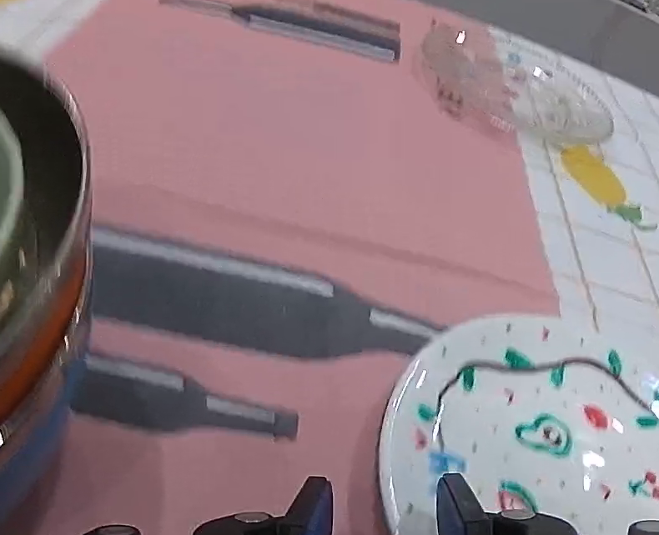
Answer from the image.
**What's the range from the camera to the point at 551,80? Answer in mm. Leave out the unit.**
474

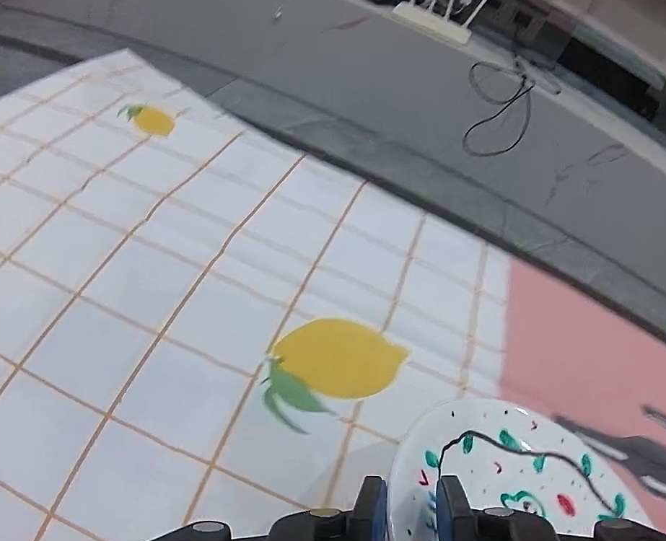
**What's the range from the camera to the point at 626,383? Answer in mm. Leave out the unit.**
324

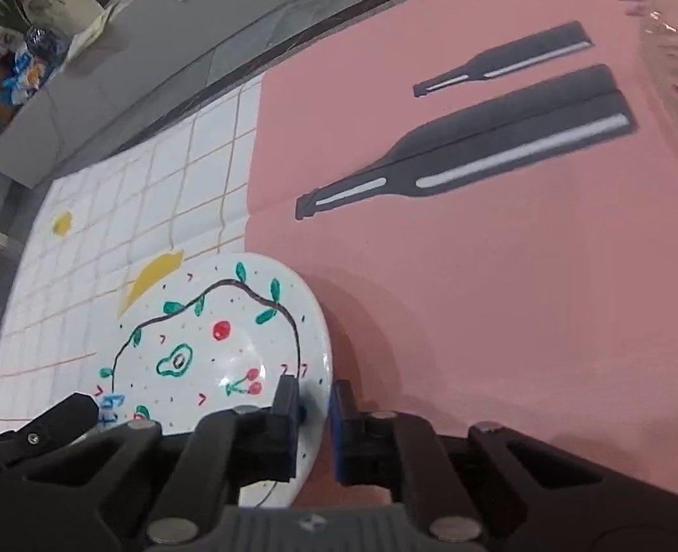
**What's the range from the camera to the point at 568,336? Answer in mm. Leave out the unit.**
156

